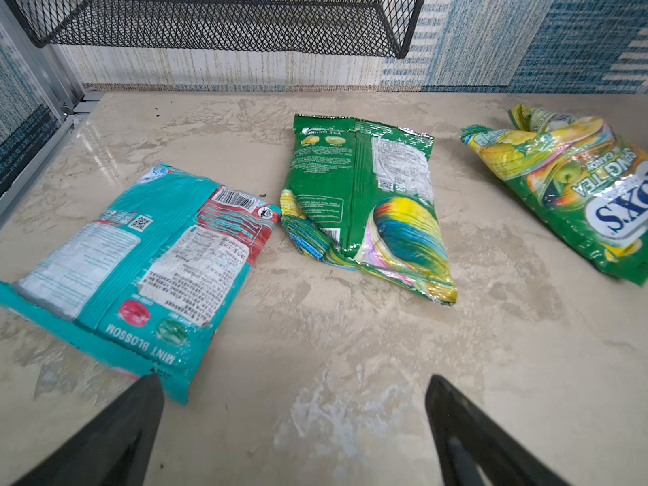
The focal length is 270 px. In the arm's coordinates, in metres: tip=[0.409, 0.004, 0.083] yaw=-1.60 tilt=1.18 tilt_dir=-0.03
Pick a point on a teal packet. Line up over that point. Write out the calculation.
Teal packet: at (134, 290)
Where the gripper would land: (287, 425)
Offset right in the picture ≈ -0.089 m
Offset up in the picture ≈ 0.058 m
Picture right, in the arm's axes = (cos(yaw), sin(yaw)) = (cos(-1.60), sin(-1.60)) = (-0.029, -1.000)
Picture up, in the arm's axes = (-sin(yaw), cos(yaw)) = (1.000, -0.029)
Move = offset right · picture right + offset up · picture up = -0.089 · (-0.029, -1.000) + 0.058 · (1.000, -0.029) = (0.061, 0.087) m
Target = tip + move = (0.409, 0.004) + (0.061, 0.087) = (0.470, 0.091) m
Length of the move = √(0.061² + 0.087²) = 0.106 m
Already lined up (within 0.02 m)? 0.106 ≥ 0.02, so no
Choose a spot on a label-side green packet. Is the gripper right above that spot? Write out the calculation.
Label-side green packet: at (359, 215)
Where the gripper would land: (287, 425)
Offset right in the picture ≈ 0.050 m
Offset up in the picture ≈ 0.113 m
Picture right, in the arm's axes = (cos(yaw), sin(yaw)) = (cos(-1.60), sin(-1.60)) = (-0.029, -1.000)
Picture up, in the arm's axes = (-sin(yaw), cos(yaw)) = (1.000, -0.029)
Move = offset right · picture right + offset up · picture up = 0.050 · (-0.029, -1.000) + 0.113 · (1.000, -0.029) = (0.112, -0.053) m
Target = tip + move = (0.409, 0.004) + (0.112, -0.053) = (0.521, -0.049) m
Length of the move = √(0.112² + (-0.053)²) = 0.124 m
Lined up (within 0.02 m)? 0.124 ≥ 0.02, so no
